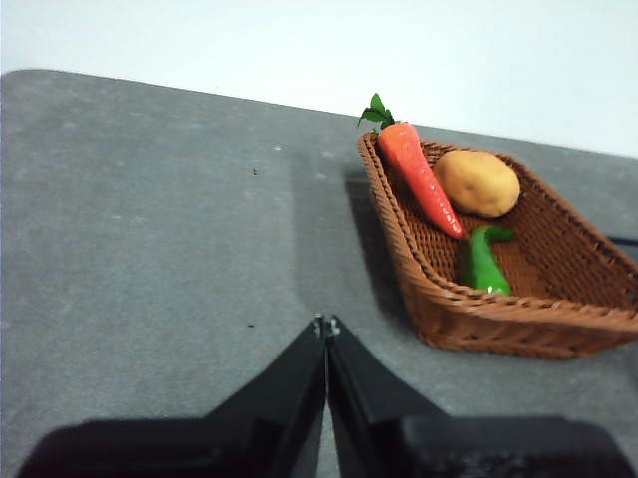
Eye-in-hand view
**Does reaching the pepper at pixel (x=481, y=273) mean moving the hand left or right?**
right

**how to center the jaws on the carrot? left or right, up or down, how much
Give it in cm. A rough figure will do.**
7 cm to the right and 0 cm up

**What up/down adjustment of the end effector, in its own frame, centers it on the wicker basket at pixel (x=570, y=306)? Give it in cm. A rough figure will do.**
6 cm down

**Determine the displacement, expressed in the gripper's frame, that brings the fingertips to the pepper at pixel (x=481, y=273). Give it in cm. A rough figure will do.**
11 cm to the right, 7 cm down and 19 cm forward

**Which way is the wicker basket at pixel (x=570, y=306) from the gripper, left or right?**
right

